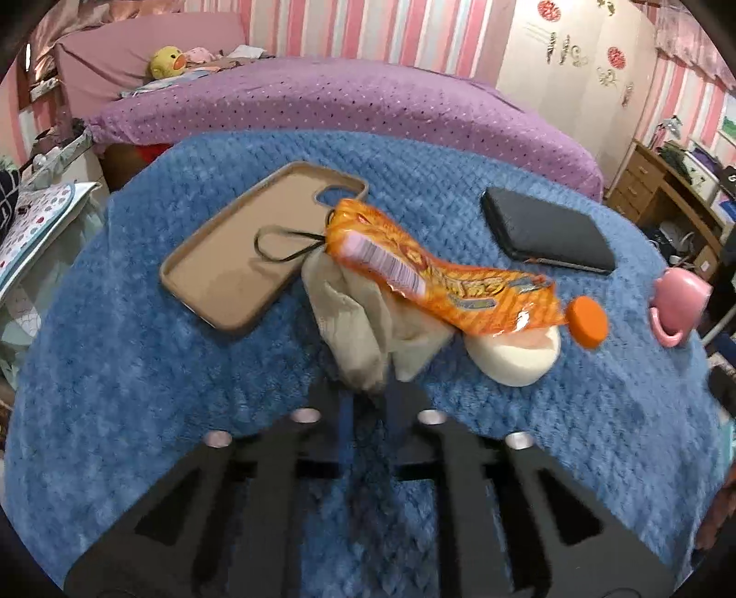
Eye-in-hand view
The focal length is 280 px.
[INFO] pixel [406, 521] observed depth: 3.4 inches.
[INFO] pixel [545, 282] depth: 6.0 inches.
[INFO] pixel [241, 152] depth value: 9.1 inches.
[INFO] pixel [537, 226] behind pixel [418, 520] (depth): 4.7 inches.
